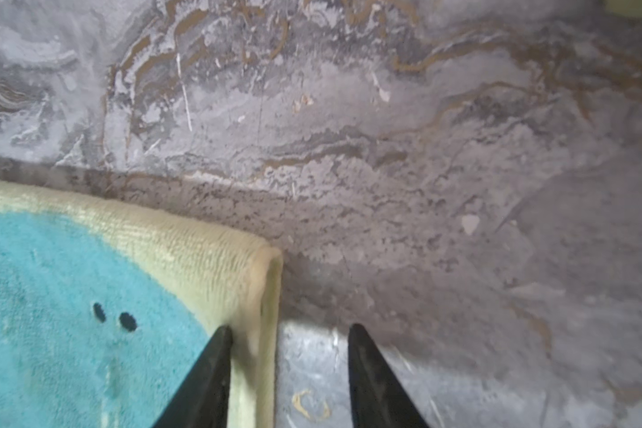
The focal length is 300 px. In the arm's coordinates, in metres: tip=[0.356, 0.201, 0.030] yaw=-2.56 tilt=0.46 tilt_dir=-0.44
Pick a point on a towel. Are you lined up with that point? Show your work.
Towel: at (57, 302)
Where the gripper would land: (298, 313)
Offset right in the image ≈ -0.102 m
Offset up in the image ≈ -0.004 m
Image right, in the arm's axes = (cos(yaw), sin(yaw)) = (cos(-2.56), sin(-2.56)) = (-0.836, -0.549)
Image up, in the arm's axes = (-sin(yaw), cos(yaw)) = (0.549, -0.836)
Move = offset right × image right + offset up × image up = -0.102 × (-0.836, -0.549) + (-0.004) × (0.549, -0.836) = (0.083, 0.059) m
New position = tip + move = (0.356, 0.201) + (0.083, 0.059) = (0.439, 0.260) m
Distance to move = √(0.083² + 0.059²) = 0.102 m
Lined up (within 0.02 m)? 0.102 ≥ 0.02, so no
